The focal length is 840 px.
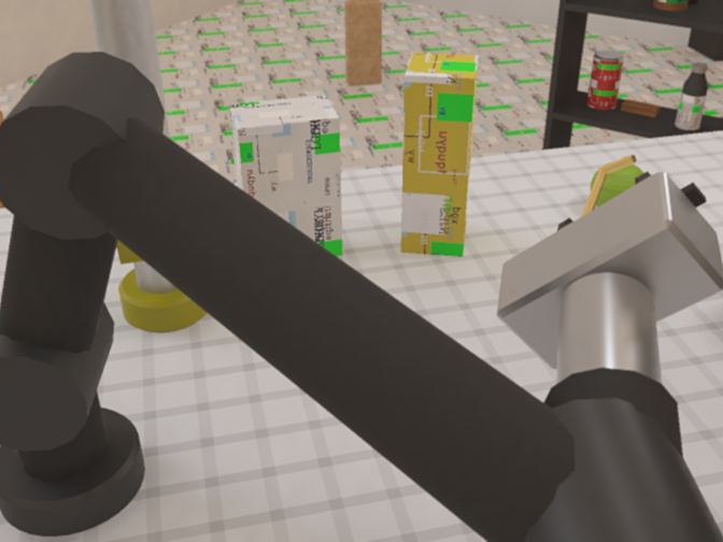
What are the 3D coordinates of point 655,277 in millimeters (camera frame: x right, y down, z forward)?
(152, 4, 434)

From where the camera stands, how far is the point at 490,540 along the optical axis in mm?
344

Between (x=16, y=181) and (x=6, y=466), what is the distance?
25.1 cm

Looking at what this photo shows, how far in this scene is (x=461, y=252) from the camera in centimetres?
90.6

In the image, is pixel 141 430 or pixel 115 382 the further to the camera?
pixel 115 382

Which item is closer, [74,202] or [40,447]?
[74,202]

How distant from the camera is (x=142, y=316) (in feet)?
2.582

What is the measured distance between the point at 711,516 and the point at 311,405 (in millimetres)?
425

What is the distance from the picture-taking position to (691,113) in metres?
1.767

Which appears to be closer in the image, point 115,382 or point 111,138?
point 111,138

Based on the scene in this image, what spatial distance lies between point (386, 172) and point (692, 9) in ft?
3.316

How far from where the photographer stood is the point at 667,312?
44.6 centimetres

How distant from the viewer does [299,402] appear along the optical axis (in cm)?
71.4

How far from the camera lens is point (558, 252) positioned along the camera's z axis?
1.536ft

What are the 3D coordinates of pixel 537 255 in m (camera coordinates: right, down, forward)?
(0.101, -0.009, 0.483)

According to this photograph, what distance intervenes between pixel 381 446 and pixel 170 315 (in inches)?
18.13

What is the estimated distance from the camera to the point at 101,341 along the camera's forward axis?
58.4 centimetres

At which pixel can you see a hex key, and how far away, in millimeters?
(601,177), 546 millimeters
